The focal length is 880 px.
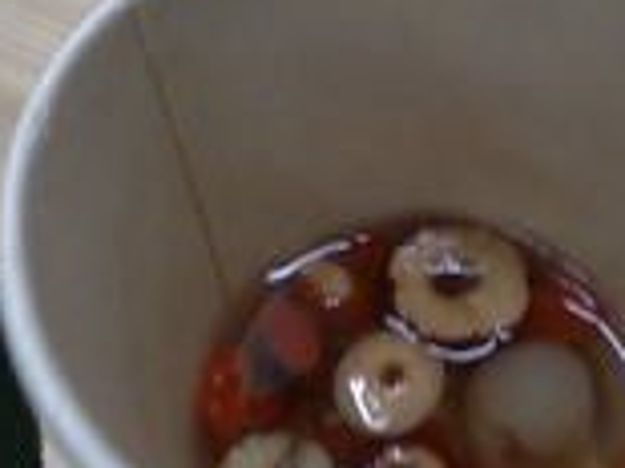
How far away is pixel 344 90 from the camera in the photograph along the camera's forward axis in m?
0.107

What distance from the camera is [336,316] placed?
0.386 feet

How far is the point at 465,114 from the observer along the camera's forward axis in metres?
0.113

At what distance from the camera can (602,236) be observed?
115 mm

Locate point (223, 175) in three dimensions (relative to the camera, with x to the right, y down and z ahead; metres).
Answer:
(-0.011, -0.007, 0.107)

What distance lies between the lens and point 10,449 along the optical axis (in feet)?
0.274

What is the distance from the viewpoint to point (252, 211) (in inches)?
4.53

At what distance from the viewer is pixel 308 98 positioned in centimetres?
10.6

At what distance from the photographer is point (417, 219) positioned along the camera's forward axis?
5.10 inches

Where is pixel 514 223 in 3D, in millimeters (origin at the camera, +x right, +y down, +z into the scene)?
(29, -1, 126)

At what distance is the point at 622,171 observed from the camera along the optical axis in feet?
0.347

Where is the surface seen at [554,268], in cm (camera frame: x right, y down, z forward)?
(3.5, 0.5, 12.5)

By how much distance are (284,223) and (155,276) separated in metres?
0.025
